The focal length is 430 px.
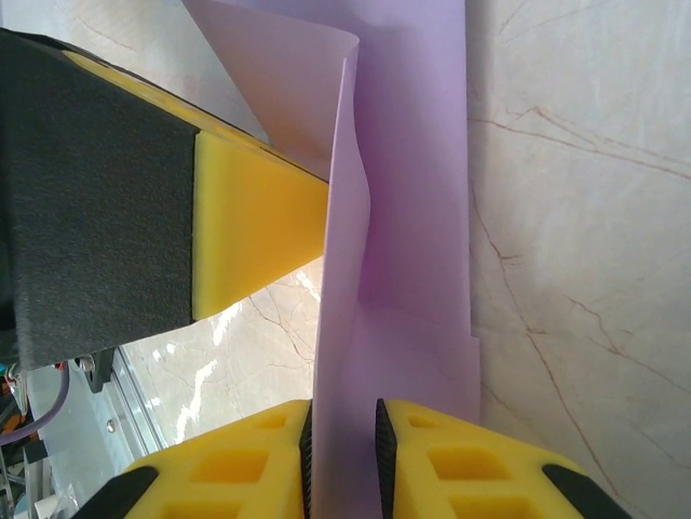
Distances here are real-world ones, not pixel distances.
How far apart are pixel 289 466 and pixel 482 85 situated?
7.4cm

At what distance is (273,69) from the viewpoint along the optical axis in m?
0.104

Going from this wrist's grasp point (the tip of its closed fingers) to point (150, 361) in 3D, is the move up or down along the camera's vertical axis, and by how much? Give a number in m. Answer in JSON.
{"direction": "down", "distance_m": 0.023}

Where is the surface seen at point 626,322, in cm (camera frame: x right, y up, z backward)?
(4.7, -1.0, -6.8)

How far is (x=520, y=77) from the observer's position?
74 mm

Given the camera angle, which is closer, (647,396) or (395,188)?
(647,396)

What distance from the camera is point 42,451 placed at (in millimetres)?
663

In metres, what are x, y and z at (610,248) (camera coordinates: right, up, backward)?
(0.044, 0.002, -0.068)

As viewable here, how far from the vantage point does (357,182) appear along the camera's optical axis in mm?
92

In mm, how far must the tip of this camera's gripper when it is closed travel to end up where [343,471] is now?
10

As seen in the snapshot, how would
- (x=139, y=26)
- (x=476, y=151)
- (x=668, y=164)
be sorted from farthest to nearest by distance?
(x=139, y=26), (x=476, y=151), (x=668, y=164)

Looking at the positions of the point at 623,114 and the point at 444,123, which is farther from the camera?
the point at 444,123

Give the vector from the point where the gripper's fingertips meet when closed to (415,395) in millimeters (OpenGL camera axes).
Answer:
(15, 5, -3)

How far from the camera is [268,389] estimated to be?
0.502 feet

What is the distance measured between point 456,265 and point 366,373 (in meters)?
0.032

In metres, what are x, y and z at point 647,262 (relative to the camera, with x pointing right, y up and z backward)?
(0.047, 0.000, -0.065)

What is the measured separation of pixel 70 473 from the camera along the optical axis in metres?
0.517

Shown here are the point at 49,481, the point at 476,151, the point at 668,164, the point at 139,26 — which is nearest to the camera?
the point at 668,164

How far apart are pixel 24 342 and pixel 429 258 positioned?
0.265ft

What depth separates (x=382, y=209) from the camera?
9.9 cm

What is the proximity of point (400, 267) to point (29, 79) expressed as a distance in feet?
0.248

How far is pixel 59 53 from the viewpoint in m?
0.069

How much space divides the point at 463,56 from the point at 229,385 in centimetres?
14.8

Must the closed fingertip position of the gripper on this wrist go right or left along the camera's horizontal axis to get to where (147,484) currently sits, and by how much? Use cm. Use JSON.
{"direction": "left", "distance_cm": 2.9}

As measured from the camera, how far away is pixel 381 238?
99mm

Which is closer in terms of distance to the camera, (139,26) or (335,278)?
(335,278)

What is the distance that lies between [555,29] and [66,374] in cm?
45.5
